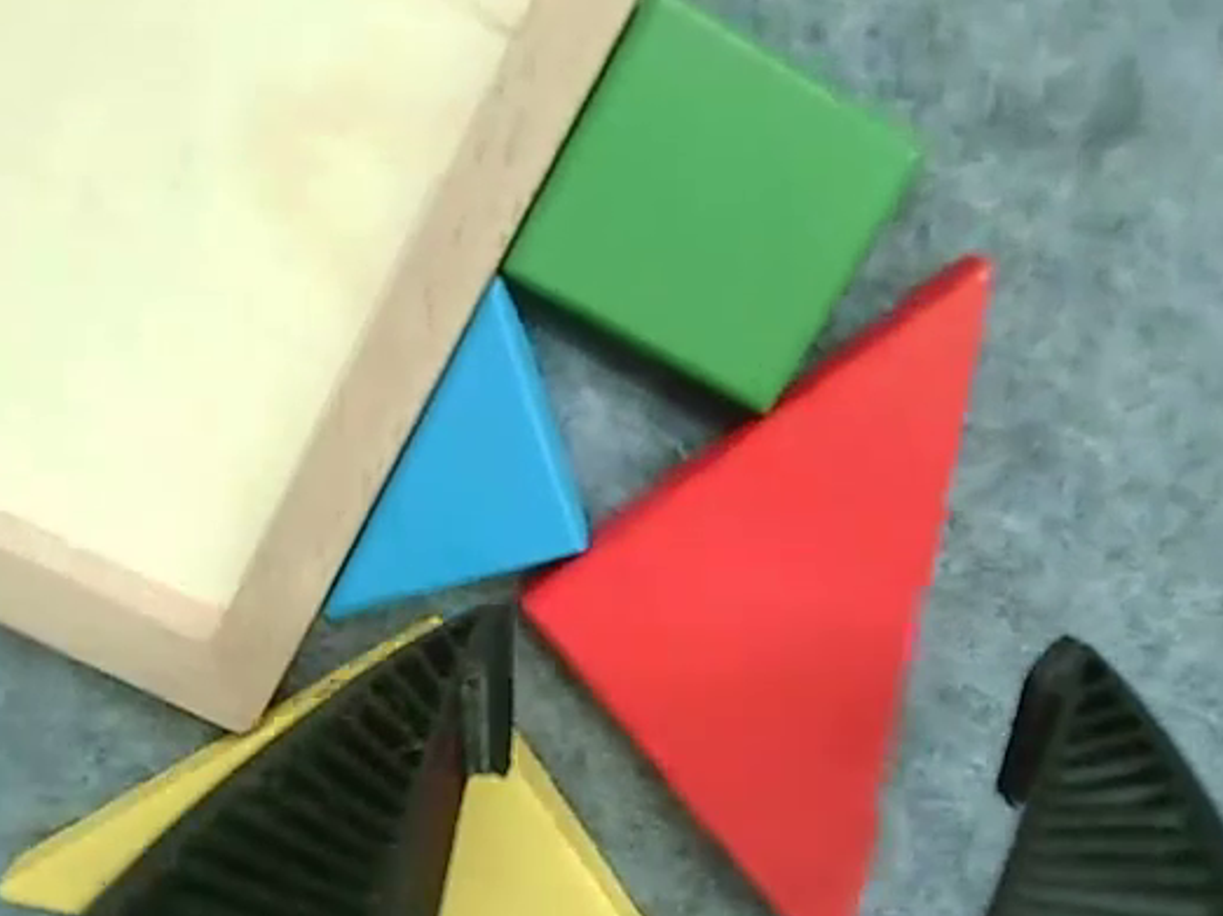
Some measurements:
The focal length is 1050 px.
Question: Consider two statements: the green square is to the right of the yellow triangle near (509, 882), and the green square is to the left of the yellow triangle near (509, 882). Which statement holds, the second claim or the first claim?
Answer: the first claim

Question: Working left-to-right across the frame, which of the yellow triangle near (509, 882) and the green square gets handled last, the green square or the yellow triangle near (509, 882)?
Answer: the green square

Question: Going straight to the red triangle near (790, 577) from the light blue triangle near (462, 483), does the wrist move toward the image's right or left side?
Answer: right

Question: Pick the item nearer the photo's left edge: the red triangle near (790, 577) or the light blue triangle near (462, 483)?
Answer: the light blue triangle

